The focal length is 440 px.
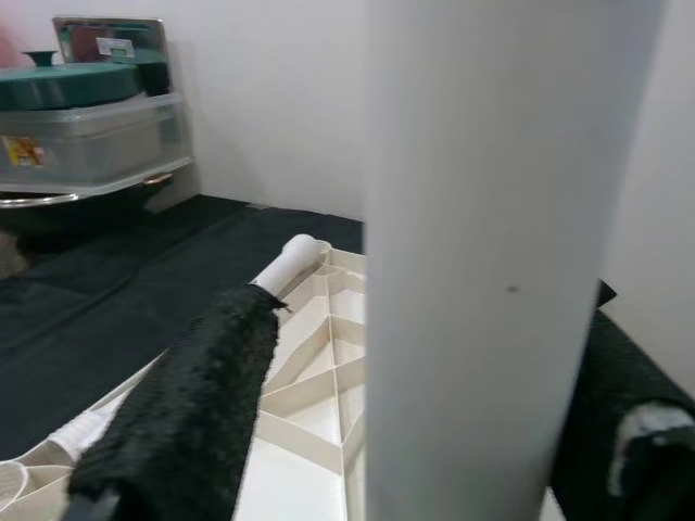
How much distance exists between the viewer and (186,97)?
812 mm

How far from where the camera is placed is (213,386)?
2.60 inches

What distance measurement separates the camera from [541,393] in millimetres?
62

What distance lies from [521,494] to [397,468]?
0.78 inches

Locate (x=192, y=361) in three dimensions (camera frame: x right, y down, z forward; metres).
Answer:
(-0.024, 0.015, 0.068)

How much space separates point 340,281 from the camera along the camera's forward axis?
0.575 meters

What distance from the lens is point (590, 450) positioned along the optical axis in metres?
0.064

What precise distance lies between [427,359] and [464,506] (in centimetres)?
2.7

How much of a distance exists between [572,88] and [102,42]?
954mm

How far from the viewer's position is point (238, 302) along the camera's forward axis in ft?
0.289

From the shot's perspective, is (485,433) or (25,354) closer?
(485,433)

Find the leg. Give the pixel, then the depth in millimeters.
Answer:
[490, 250], 54 millimeters

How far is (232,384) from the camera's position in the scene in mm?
71

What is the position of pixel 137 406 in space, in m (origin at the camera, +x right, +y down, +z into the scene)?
(-0.030, 0.020, 0.062)

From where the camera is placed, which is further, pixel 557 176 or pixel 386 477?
pixel 386 477

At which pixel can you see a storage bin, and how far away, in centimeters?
(87, 130), 69.0 centimeters

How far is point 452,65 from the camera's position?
4.9cm

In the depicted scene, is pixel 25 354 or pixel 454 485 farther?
pixel 25 354

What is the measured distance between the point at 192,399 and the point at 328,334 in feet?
1.397
